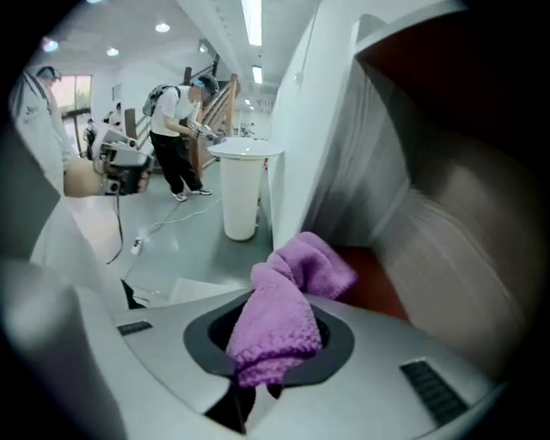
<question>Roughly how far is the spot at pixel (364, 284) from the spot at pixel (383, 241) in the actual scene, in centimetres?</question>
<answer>7.8 cm</answer>
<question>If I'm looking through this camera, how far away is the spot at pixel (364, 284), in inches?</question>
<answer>5.2 in</answer>
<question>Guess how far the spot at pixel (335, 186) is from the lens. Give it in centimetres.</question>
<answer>12.1 cm</answer>
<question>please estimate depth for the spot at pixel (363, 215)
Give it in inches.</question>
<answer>5.7 in</answer>
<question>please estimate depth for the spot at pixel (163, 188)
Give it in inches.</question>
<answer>62.6 in</answer>
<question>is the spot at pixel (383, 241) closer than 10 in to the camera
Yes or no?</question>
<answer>yes</answer>
